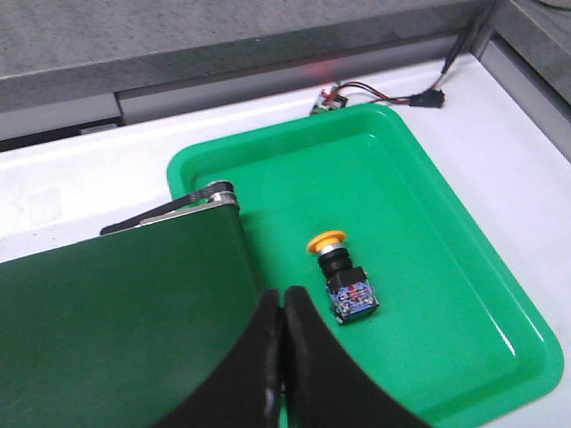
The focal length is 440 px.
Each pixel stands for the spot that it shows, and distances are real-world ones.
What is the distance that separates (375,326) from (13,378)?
0.884 ft

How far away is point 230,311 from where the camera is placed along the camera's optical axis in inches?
12.43

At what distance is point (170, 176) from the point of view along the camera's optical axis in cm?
42.9

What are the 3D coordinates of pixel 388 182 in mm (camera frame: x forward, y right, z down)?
(470, 113, -23)

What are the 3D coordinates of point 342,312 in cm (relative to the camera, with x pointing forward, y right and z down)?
(35.9, 4.9, 8.9)

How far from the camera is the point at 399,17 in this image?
20.09 inches

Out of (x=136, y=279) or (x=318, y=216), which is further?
(x=318, y=216)

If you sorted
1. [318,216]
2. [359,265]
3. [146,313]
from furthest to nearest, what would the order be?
[318,216]
[359,265]
[146,313]

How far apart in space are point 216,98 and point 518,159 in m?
0.35

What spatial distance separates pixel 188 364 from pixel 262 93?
1.161 feet

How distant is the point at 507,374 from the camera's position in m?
0.35

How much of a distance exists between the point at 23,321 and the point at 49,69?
0.24m

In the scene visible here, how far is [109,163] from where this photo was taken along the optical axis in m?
0.47

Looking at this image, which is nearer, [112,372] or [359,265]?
[112,372]

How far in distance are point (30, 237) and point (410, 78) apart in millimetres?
474

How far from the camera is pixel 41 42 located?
17.46 inches

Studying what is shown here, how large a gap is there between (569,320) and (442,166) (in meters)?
0.19

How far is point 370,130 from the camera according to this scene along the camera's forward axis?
505 millimetres

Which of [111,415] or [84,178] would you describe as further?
[84,178]

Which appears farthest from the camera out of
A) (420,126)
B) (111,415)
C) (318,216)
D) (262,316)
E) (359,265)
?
(420,126)

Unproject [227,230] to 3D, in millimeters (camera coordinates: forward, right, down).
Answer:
(353, -44, 22)

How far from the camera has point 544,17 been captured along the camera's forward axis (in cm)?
50.0

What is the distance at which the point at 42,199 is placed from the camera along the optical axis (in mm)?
444
